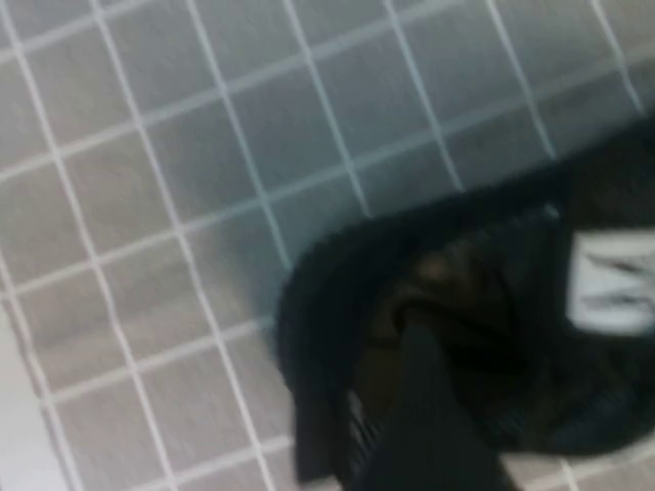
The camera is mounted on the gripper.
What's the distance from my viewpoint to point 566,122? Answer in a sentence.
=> The distance from the camera to point 566,122 comes out to 25.5 centimeters.
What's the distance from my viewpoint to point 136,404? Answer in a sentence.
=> The distance from the camera to point 136,404 comes out to 26.4 centimeters.
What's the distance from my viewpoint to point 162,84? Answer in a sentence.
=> The distance from the camera to point 162,84 comes out to 26.7 centimeters.
